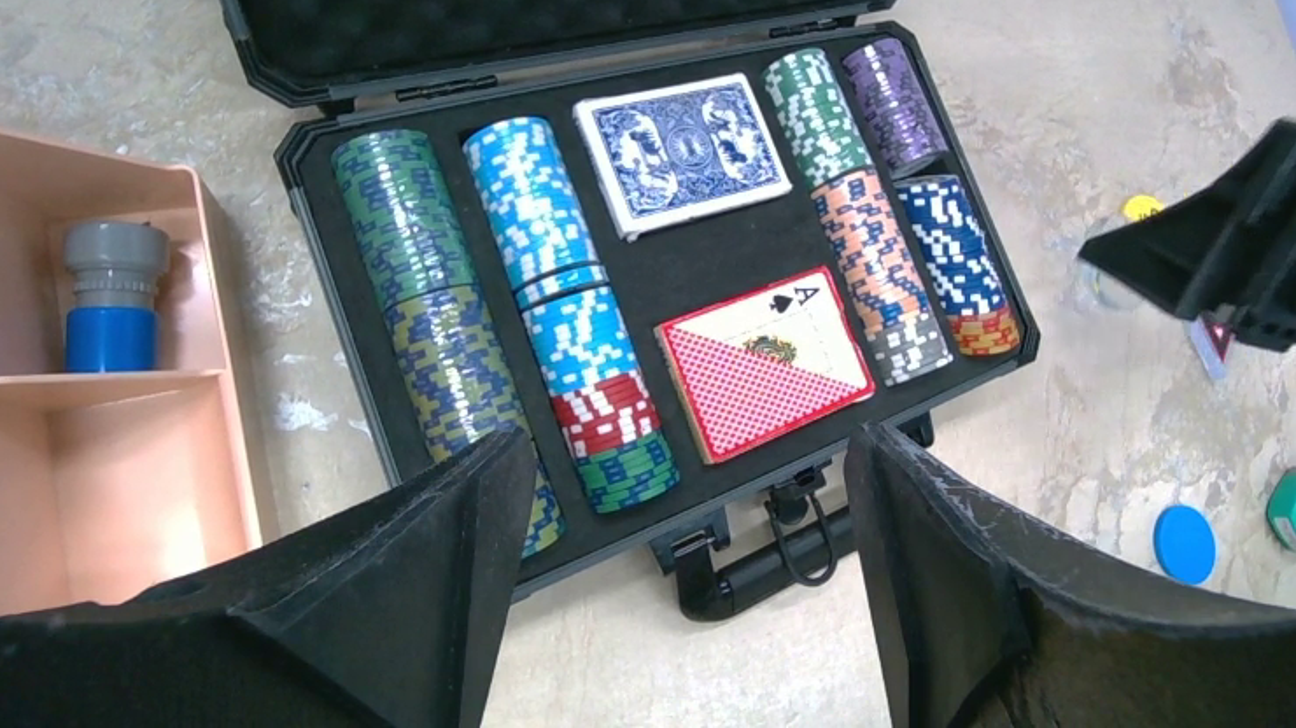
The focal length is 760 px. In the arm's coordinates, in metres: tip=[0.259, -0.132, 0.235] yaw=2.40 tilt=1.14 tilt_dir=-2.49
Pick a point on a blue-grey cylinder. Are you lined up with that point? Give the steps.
Blue-grey cylinder: at (112, 294)
Going straight down, the gripper lands at: (557, 486)
Error right in the picture ≈ -0.168 m
Error up in the picture ≈ 0.067 m
Picture right, in the arm's axes = (cos(yaw), sin(yaw)) = (cos(2.40), sin(2.40)) = (-0.737, 0.675)
Picture up, in the arm's axes = (-sin(yaw), cos(yaw)) = (-0.675, -0.737)
Move = error right × picture right + error up × picture up = -0.168 × (-0.737, 0.675) + 0.067 × (-0.675, -0.737) = (0.079, -0.163) m
Goal = tip + move = (0.259, -0.132) + (0.079, -0.163) = (0.338, -0.295) m
Distance to move = √(0.079² + (-0.163)²) = 0.181 m
Lined up (within 0.02 m)? 0.181 ≥ 0.02, so no
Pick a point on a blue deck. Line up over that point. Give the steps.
Blue deck: at (680, 151)
Going straight down, the gripper lands at: (557, 486)
Error right in the picture ≈ 0.045 m
Error up in the picture ≈ 0.152 m
Picture right, in the arm's axes = (cos(yaw), sin(yaw)) = (cos(2.40), sin(2.40)) = (-0.737, 0.675)
Picture up, in the arm's axes = (-sin(yaw), cos(yaw)) = (-0.675, -0.737)
Move = error right × picture right + error up × picture up = 0.045 × (-0.737, 0.675) + 0.152 × (-0.675, -0.737) = (-0.136, -0.082) m
Goal = tip + move = (0.259, -0.132) + (-0.136, -0.082) = (0.123, -0.214) m
Distance to move = √((-0.136)² + (-0.082)²) = 0.159 m
Lined up before moving (within 0.02 m)? 0.159 ≥ 0.02, so no
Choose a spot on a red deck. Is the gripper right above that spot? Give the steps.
Red deck: at (767, 361)
Going straight down, the gripper lands at: (557, 486)
Error right in the picture ≈ 0.089 m
Error up in the picture ≈ 0.057 m
Picture right, in the arm's axes = (cos(yaw), sin(yaw)) = (cos(2.40), sin(2.40)) = (-0.737, 0.675)
Picture up, in the arm's axes = (-sin(yaw), cos(yaw)) = (-0.675, -0.737)
Move = error right × picture right + error up × picture up = 0.089 × (-0.737, 0.675) + 0.057 × (-0.675, -0.737) = (-0.104, 0.018) m
Goal = tip + move = (0.259, -0.132) + (-0.104, 0.018) = (0.155, -0.114) m
Distance to move = √((-0.104)² + 0.018²) = 0.106 m
Lined up (within 0.02 m)? 0.106 ≥ 0.02, so no
